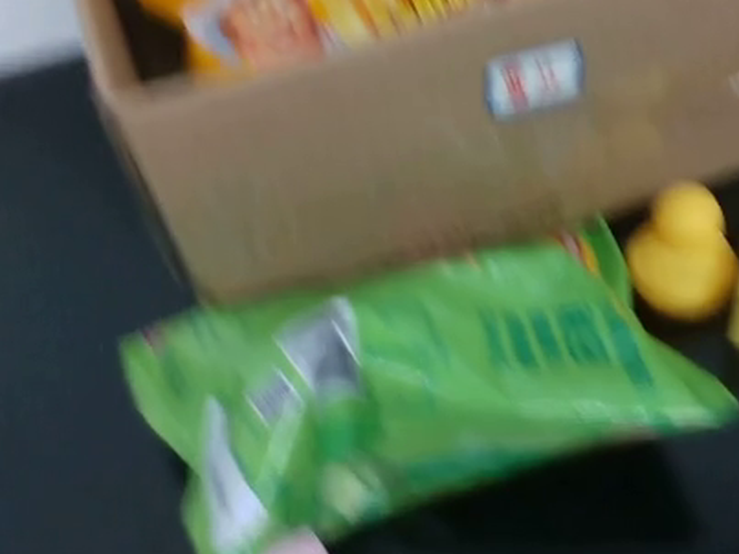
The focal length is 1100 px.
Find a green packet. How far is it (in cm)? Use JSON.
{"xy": [329, 409], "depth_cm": 38.8}
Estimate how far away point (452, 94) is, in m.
0.41
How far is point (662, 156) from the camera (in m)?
0.49
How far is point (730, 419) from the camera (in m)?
0.46
